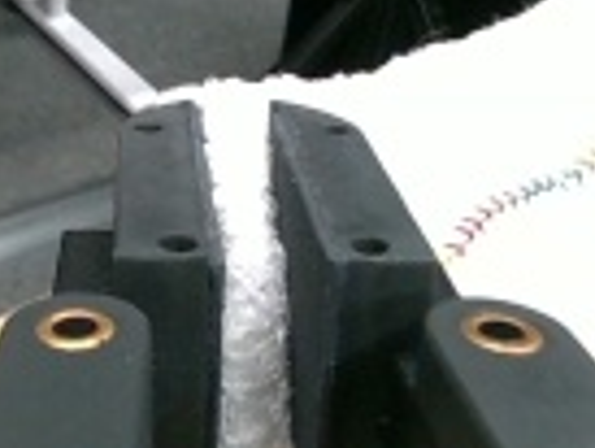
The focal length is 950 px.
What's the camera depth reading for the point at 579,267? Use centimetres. 14.9 cm
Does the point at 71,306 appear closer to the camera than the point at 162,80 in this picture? yes
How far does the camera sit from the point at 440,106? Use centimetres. 15.3 cm
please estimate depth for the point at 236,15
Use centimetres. 197.9 cm
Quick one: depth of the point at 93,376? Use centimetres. 6.5 cm
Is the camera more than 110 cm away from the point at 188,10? yes
